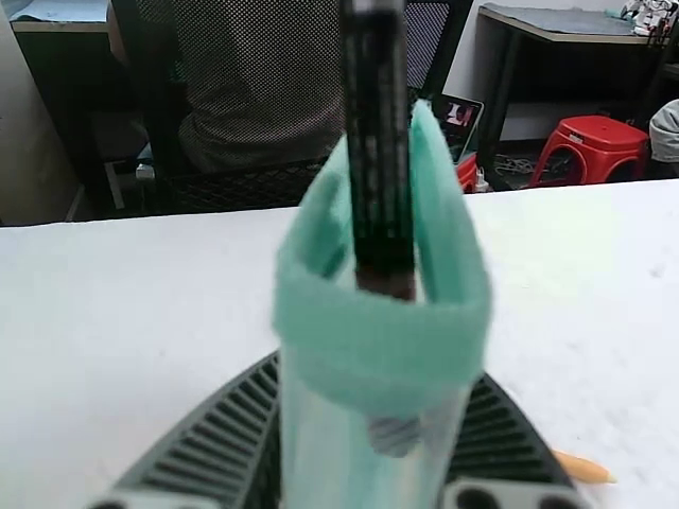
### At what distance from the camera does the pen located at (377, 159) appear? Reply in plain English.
Relative to the camera, the pen located at (377, 159) sits at a depth of 0.080 m.

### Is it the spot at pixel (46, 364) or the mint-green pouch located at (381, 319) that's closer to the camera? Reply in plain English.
Checking the spot at pixel (46, 364) against the mint-green pouch located at (381, 319), the one with less depth is the mint-green pouch located at (381, 319).

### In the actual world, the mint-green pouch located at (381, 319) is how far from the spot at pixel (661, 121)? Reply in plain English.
The distance of the mint-green pouch located at (381, 319) from the spot at pixel (661, 121) is about 2.220 m.

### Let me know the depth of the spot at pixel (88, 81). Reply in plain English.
The camera is separated from the spot at pixel (88, 81) by 1.378 m.

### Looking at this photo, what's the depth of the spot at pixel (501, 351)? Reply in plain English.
Relative to the camera, the spot at pixel (501, 351) sits at a depth of 0.359 m.

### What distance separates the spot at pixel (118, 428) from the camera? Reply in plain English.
From the look of it, the spot at pixel (118, 428) is 0.291 m from the camera.

